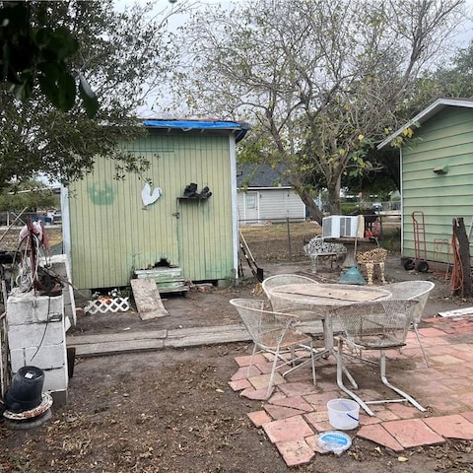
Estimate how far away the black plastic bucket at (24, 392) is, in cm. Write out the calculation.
Endpoints: (24, 366), (24, 411)
Real span ≈ 32.1 cm
Span in pixels = 411 − 366 = 45 px
Focal length ≈ 440 px
Distance from the camera = focal length × real span ÷ span in pixels = 440 × 32.1 ÷ 45 = 313.9 cm
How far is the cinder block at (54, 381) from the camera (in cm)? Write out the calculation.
Endpoints: (44, 380), (68, 379)
Real span ≈ 19.4 cm
Span in pixels = √((68 − 44)² + (380 − 379)²) = 24 px
Distance from the camera = focal length × real span ÷ span in pixels = 440 × 19.4 ÷ 24 = 355.7 cm
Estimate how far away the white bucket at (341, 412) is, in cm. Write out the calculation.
Endpoints: (327, 414), (359, 414)
Real span ≈ 20.4 cm
Span in pixels = 359 − 327 = 32 px
Distance from the camera = focal length × real span ÷ span in pixels = 440 × 20.4 ÷ 32 = 280.5 cm
